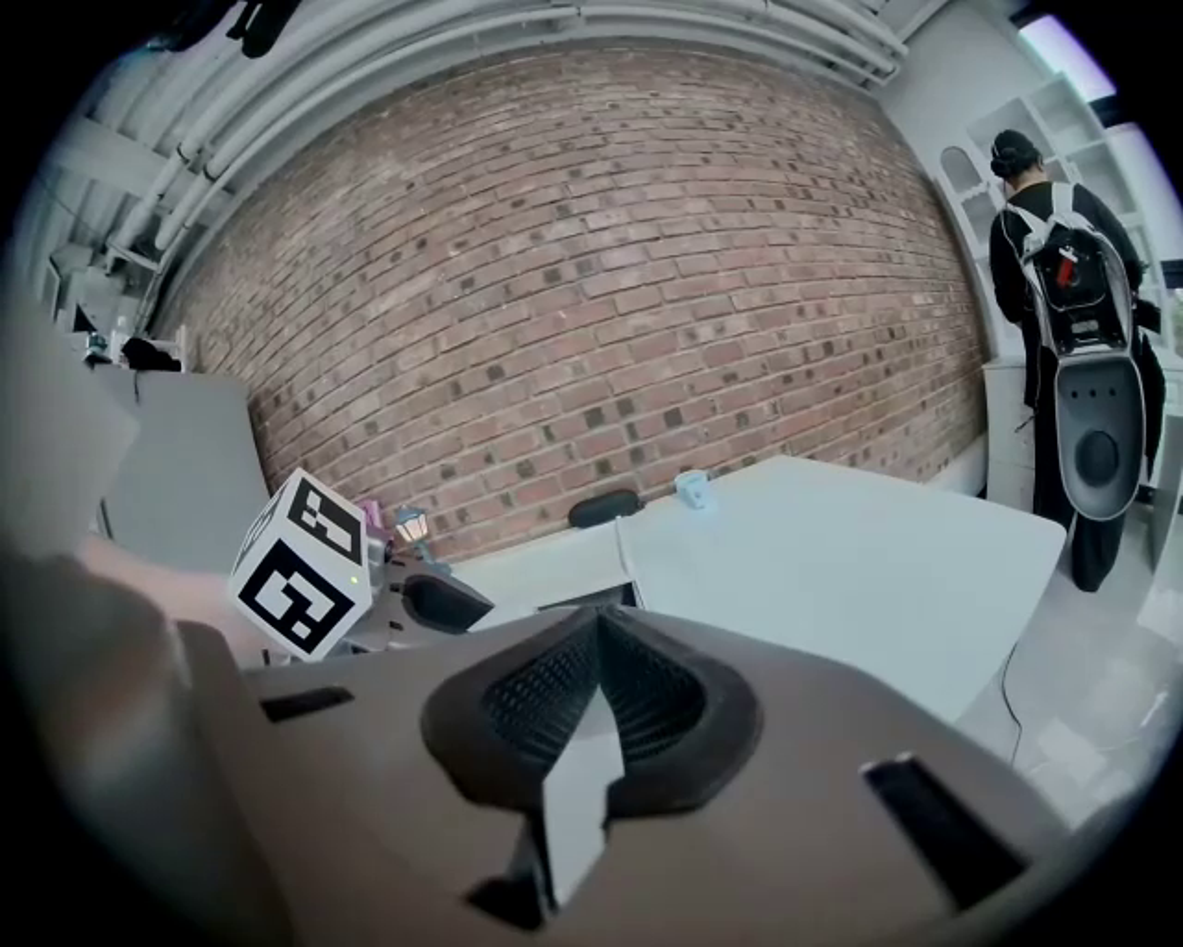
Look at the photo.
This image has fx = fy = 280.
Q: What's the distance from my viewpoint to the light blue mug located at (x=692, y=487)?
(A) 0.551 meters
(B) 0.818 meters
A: (A) 0.551 meters
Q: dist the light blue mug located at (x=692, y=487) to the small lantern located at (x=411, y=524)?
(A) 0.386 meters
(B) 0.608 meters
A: (B) 0.608 meters
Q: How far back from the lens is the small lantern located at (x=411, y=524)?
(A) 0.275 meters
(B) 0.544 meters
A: (B) 0.544 meters
